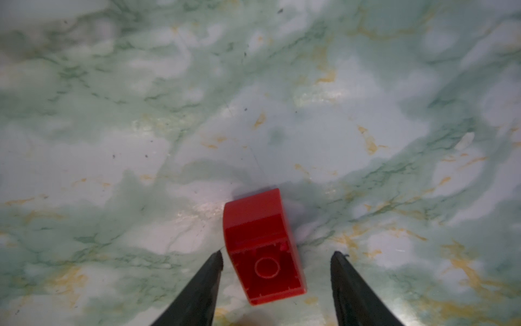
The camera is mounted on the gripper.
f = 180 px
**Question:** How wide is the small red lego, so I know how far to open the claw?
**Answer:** Around 3.2 cm

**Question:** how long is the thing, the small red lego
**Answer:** Around 5.4 cm

